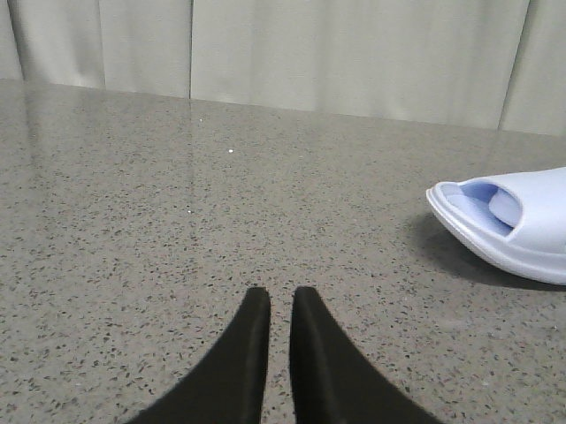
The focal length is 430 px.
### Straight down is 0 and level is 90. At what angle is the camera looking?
62°.

